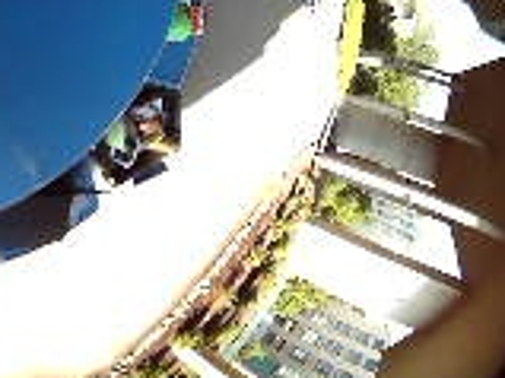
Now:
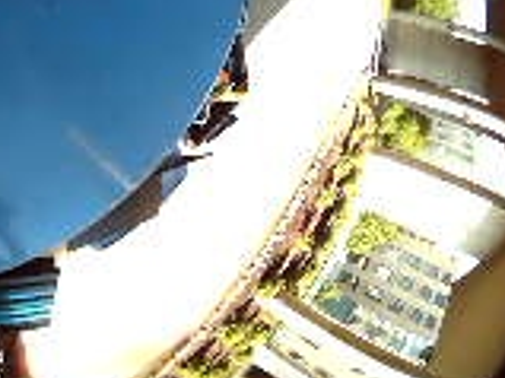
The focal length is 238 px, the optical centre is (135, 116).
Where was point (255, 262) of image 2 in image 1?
[175, 311]
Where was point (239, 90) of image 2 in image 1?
[170, 142]
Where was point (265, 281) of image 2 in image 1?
[183, 332]
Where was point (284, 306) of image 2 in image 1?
[203, 359]
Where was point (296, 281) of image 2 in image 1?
[217, 336]
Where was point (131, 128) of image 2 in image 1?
[24, 149]
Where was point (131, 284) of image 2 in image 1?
[39, 310]
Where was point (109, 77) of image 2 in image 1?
[12, 107]
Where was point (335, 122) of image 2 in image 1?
[272, 188]
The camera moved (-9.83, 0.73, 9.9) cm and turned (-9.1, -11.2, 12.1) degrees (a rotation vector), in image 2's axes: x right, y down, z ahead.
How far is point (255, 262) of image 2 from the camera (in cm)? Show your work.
In image 1: (175, 311)
Lens distortion: too large to triangulate
Depth by eye: about 348.2 cm
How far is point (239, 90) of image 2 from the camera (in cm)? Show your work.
In image 1: (170, 142)
Lens distortion: too large to triangulate
Depth by eye: about 120.7 cm
